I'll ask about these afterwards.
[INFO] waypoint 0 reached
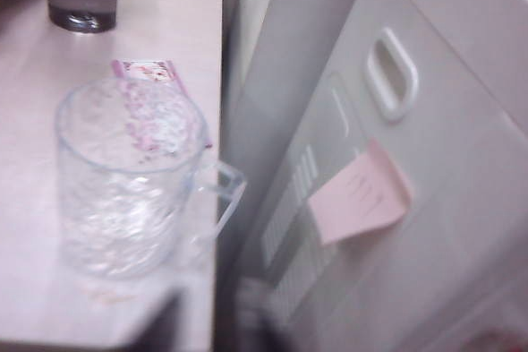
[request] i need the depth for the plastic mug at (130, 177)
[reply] 8.1 in
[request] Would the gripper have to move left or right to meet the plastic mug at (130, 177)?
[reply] left
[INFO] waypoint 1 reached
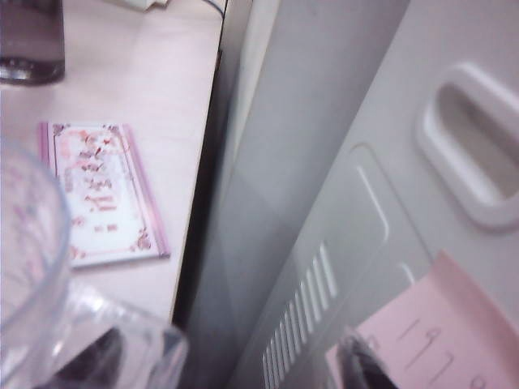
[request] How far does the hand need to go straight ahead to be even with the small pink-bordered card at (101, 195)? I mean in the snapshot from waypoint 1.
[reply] 5.2 in
